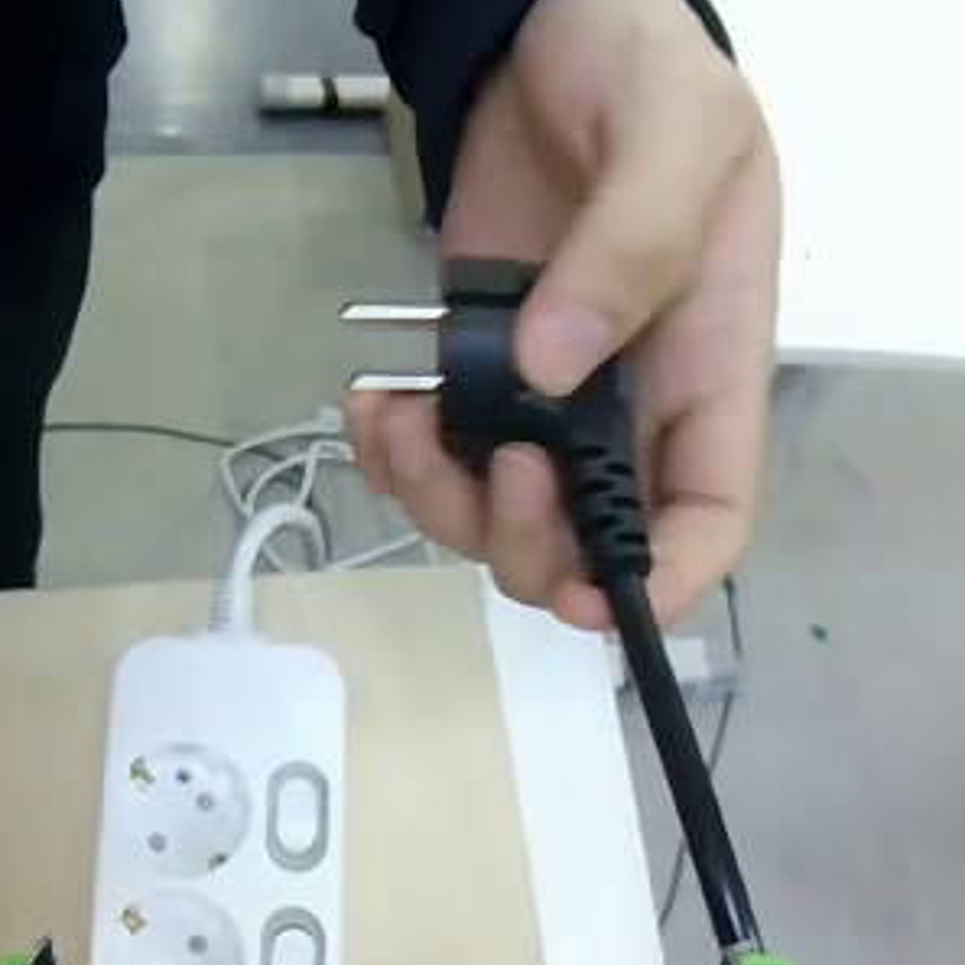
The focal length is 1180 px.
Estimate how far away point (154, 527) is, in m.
1.41
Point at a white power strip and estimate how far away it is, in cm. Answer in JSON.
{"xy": [219, 898], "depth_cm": 31.2}
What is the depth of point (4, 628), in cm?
37.9
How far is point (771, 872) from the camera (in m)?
1.36
